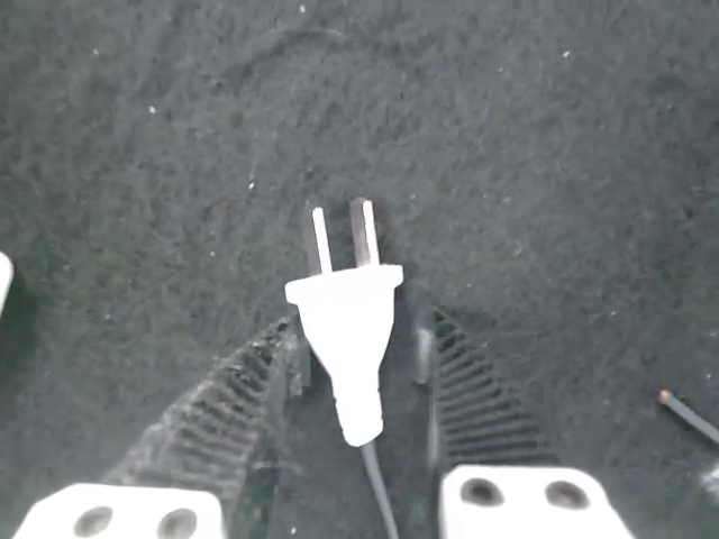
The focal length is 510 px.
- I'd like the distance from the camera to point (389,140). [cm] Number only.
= 11.2
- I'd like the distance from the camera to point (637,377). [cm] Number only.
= 12.5
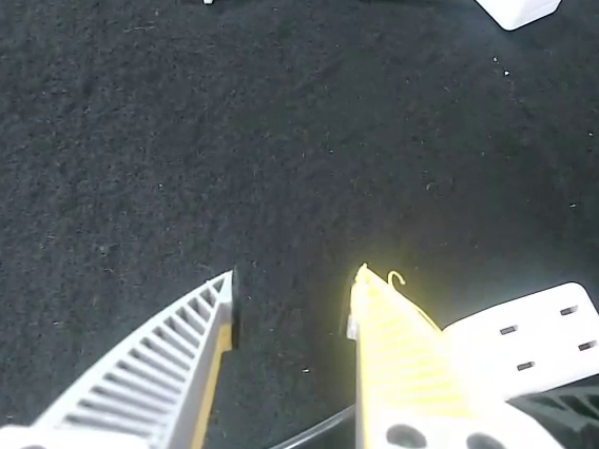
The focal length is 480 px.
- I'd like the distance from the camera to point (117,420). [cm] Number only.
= 7.6
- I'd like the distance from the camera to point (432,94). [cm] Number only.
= 21.9
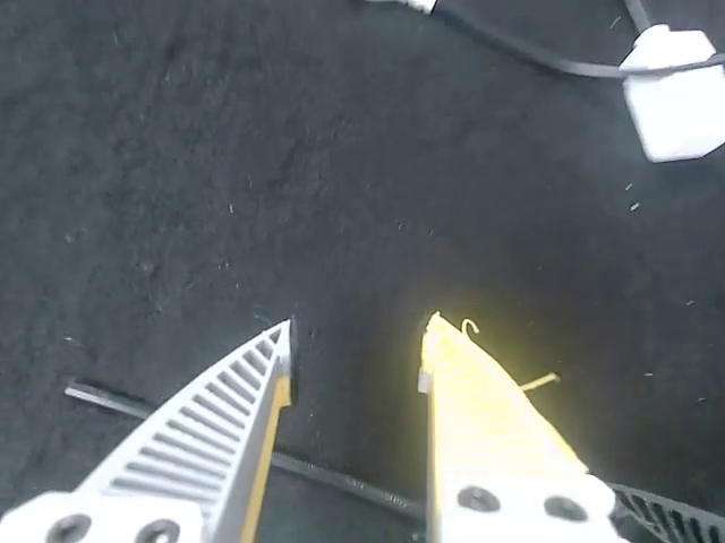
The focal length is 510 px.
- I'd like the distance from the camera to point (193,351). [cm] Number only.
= 17.1
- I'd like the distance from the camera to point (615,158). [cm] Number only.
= 21.9
